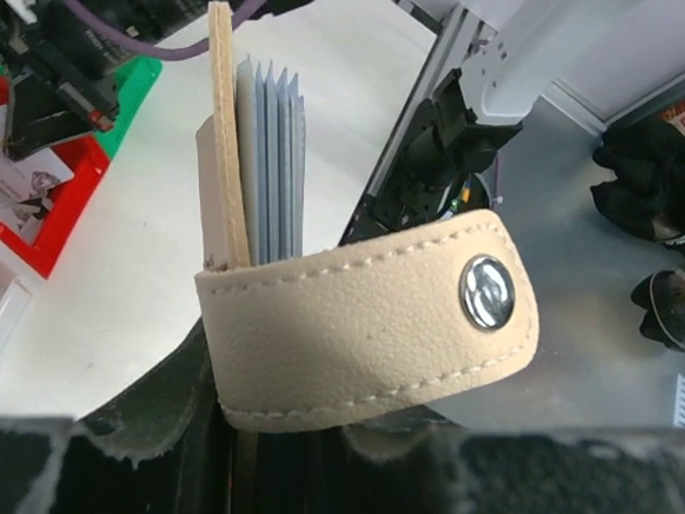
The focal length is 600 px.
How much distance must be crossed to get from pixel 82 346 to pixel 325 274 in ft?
1.48

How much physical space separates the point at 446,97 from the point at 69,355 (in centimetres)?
42.4

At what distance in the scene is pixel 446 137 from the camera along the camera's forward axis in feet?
1.98

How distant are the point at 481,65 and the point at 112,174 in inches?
13.85

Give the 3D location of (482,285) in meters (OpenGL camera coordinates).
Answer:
(0.018, -0.004, -0.079)

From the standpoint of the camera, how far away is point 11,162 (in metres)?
0.45

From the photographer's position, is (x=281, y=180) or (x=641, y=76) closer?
(x=281, y=180)

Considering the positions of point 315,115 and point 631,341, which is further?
point 631,341

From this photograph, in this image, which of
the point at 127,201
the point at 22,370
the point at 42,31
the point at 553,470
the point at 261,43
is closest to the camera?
the point at 553,470

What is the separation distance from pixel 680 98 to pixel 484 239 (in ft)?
2.99

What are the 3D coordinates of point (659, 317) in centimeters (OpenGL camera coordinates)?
(37.6, -7.1, -76.2)

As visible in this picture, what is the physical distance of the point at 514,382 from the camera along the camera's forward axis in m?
0.67

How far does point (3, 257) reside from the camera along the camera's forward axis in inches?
15.67

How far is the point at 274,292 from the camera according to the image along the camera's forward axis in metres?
0.07

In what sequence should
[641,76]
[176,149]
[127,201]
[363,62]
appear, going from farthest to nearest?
[641,76]
[363,62]
[176,149]
[127,201]

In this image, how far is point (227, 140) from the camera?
9.3cm

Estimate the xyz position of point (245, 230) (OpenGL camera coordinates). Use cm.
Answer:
(-1.6, 0.4, -9.4)

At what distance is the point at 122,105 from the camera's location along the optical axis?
510 millimetres

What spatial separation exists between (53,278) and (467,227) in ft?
1.54

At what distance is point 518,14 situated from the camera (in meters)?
0.50

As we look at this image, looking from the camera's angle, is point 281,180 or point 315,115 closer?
point 281,180

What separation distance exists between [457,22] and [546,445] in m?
0.90

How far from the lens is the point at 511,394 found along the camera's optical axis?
66.3 centimetres
